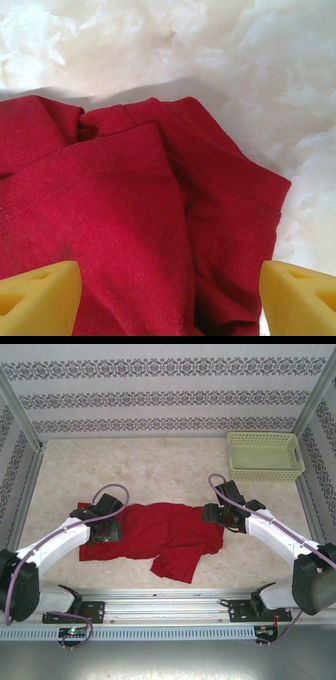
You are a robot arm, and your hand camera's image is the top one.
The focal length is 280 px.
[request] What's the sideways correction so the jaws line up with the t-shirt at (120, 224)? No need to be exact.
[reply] 3 centimetres left
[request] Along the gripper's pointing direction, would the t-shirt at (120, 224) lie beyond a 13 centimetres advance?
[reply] no
